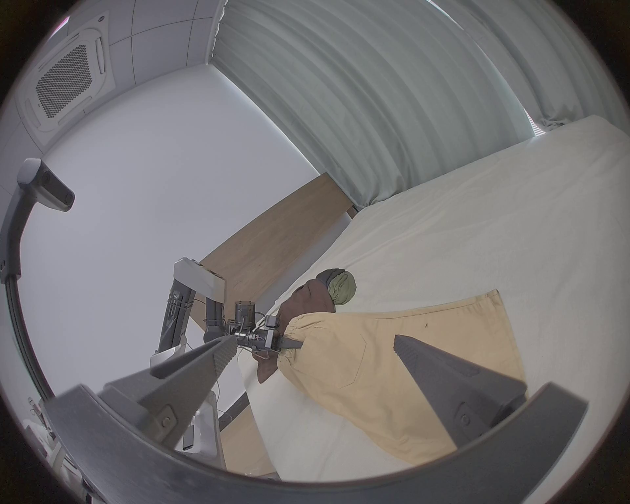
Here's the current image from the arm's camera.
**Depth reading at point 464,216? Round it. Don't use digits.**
seventeen inches

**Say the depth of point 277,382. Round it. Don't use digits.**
seventeen inches

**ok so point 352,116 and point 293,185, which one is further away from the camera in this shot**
point 293,185

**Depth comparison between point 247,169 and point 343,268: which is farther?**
point 247,169

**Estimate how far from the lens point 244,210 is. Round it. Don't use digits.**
forty-four inches

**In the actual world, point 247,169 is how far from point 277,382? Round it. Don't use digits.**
fifty-two inches

